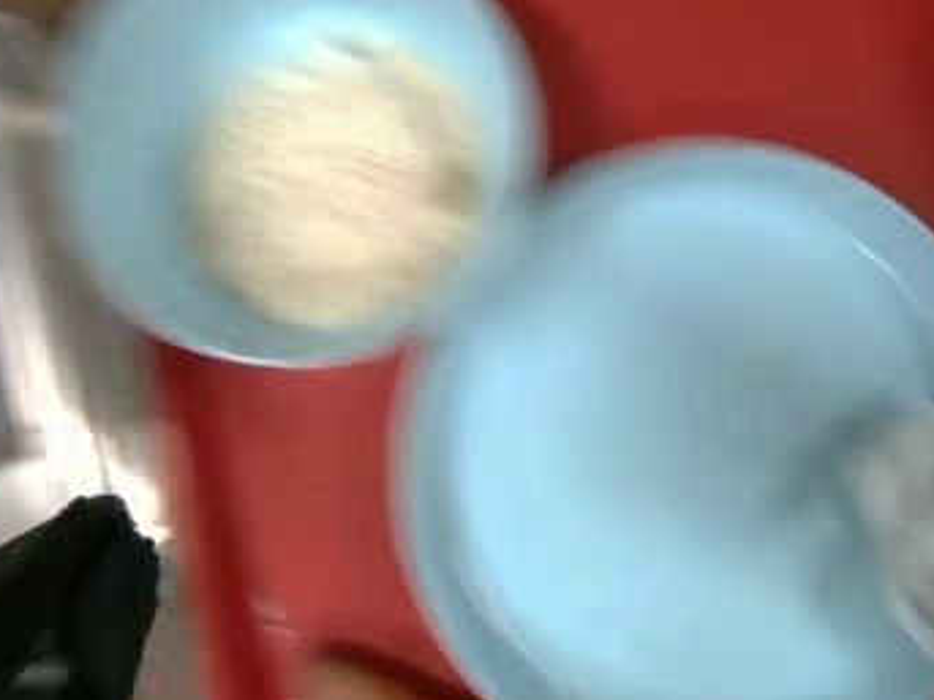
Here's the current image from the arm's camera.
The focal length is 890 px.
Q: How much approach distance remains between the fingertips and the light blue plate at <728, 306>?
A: 16.8 cm
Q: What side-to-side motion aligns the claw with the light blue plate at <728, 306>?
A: Right by 5.0 cm
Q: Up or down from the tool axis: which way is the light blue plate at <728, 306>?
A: Down
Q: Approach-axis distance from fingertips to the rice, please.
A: 17.3 cm
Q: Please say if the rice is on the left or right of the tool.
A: Left
